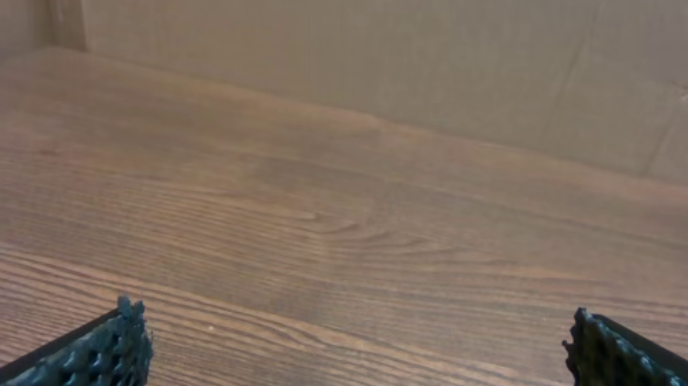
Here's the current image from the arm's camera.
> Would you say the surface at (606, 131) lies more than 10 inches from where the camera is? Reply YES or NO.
YES
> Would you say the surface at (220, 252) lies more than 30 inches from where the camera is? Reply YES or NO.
NO
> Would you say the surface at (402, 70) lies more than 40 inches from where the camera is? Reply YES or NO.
NO
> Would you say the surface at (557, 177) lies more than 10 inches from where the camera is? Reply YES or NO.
YES
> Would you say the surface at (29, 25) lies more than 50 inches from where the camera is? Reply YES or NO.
NO
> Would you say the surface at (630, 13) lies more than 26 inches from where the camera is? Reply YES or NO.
NO
